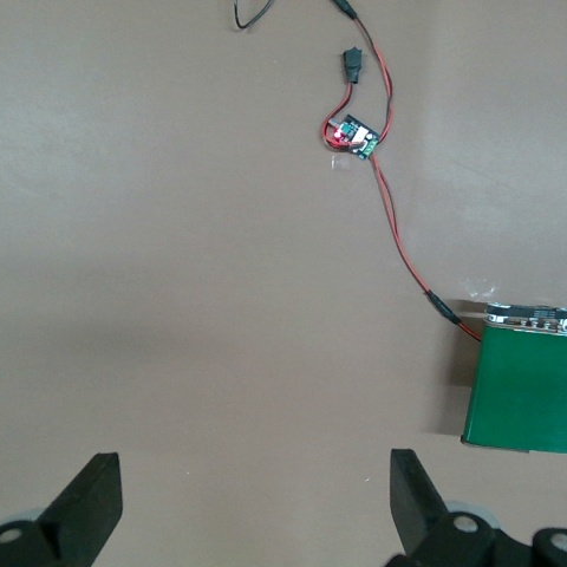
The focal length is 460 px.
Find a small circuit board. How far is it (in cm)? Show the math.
Location: (352, 132)
Edge pixels: (338, 125), (374, 149)
Size in the image = √((374 − 338)² + (149 − 125)²) = 43 px
Actual size ≈ 5.3 cm
Distance = focal length × actual size / size in the image = 460 × 5.3 / 43 = 56.7 cm
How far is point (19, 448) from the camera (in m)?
0.629
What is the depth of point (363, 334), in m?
0.608
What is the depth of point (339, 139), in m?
0.559
